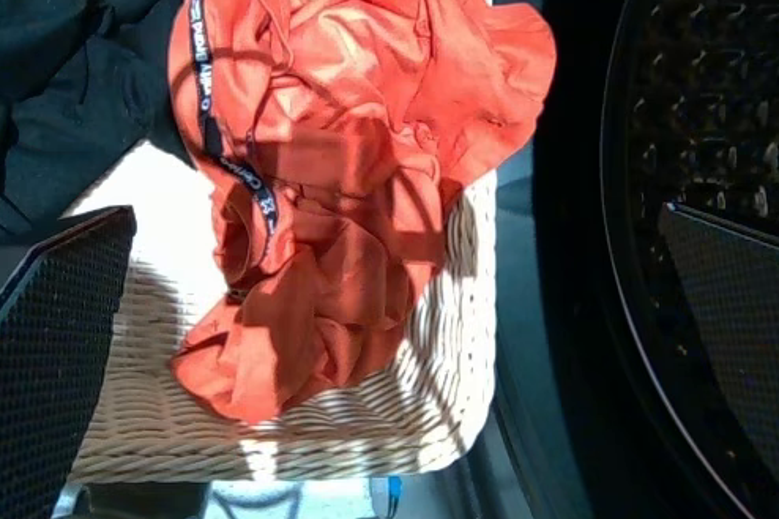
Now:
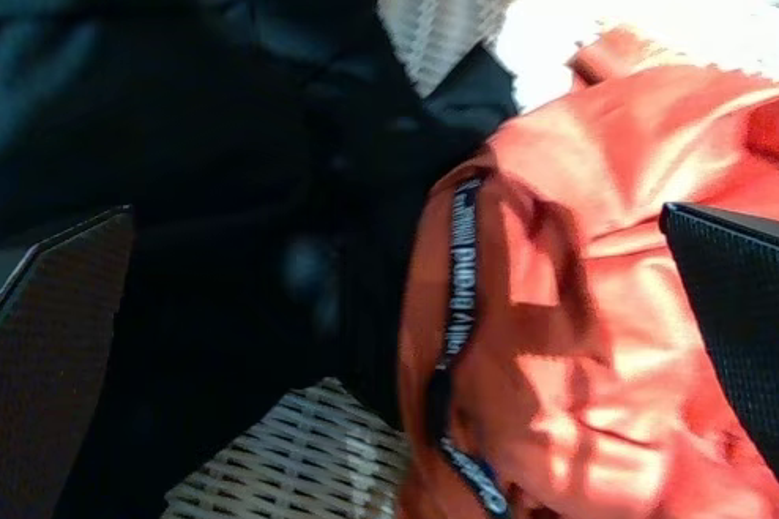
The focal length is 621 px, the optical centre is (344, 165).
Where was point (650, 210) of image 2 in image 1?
out of view
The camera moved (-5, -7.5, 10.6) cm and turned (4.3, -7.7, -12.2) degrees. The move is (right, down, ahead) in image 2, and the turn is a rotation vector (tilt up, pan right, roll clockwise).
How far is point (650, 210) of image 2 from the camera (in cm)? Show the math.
Same point in image 1: out of view, so can't triangulate
Depth ≈ 19.5 cm
